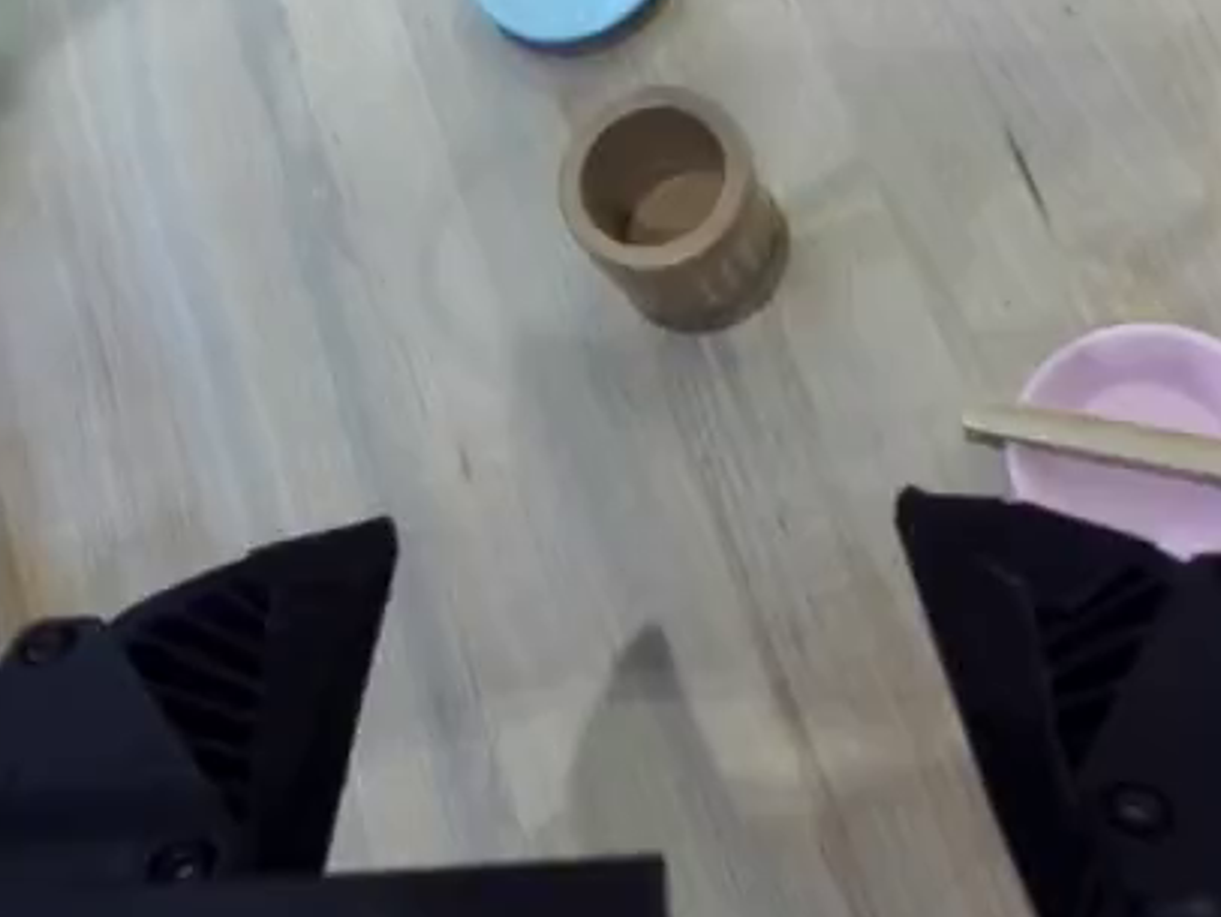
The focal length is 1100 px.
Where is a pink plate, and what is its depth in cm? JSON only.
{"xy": [1156, 374], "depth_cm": 32.8}
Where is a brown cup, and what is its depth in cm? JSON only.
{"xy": [690, 269], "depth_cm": 31.8}
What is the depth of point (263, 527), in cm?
39.3
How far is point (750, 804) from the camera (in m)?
0.338
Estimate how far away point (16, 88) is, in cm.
45.4
